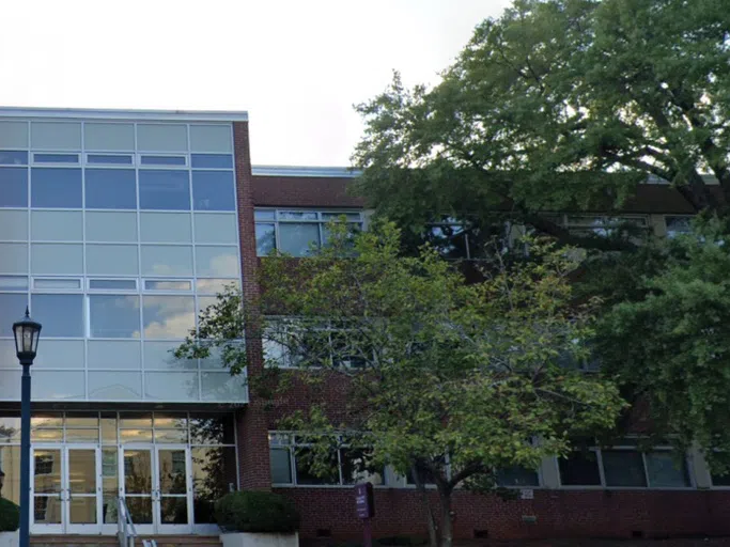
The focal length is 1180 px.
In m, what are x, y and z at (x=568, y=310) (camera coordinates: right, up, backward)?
(3.79, -0.70, -22.99)

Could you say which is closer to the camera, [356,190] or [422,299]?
[422,299]

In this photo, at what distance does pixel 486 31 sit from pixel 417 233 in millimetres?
4415

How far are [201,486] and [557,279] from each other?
26.9 ft

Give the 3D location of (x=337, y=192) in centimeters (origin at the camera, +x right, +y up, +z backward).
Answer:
(-65, 186, -2744)

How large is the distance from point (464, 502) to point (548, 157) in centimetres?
777

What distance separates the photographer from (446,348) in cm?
2009

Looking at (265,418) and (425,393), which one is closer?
(425,393)

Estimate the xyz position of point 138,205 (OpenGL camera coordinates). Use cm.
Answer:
(-462, 139, -2385)

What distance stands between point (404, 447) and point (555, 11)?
1024 centimetres

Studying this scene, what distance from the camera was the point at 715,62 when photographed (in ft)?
70.5

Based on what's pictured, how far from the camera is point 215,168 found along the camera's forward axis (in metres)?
24.6

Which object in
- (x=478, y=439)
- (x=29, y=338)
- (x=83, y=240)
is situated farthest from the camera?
(x=83, y=240)

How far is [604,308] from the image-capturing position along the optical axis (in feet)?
79.6

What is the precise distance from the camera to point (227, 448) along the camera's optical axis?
78.2ft

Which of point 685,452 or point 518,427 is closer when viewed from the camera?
point 518,427

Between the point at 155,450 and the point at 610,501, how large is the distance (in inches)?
407

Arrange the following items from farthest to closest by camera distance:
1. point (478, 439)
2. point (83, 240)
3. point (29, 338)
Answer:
point (83, 240) → point (478, 439) → point (29, 338)

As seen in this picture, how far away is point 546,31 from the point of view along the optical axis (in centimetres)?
2384

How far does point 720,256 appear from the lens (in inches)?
797

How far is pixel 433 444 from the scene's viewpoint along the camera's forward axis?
741 inches

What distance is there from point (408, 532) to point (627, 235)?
818 centimetres

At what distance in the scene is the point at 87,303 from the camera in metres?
22.8
